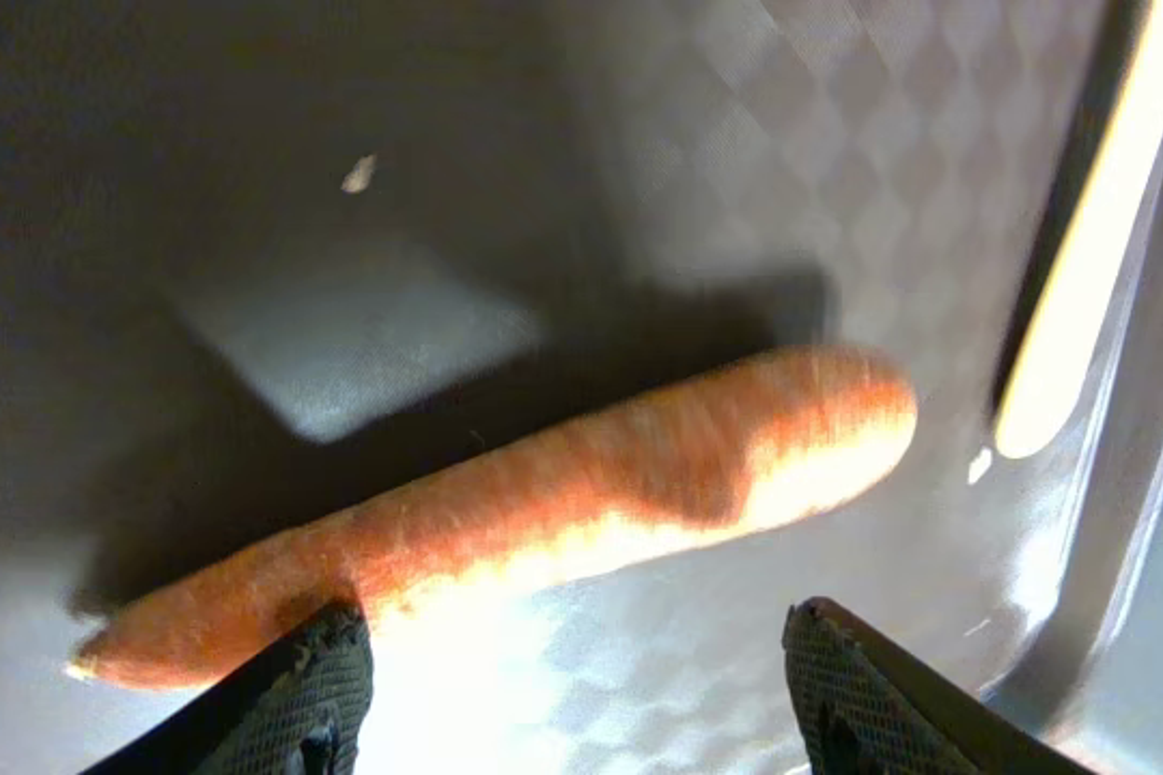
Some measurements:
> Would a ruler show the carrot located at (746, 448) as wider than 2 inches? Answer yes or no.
no
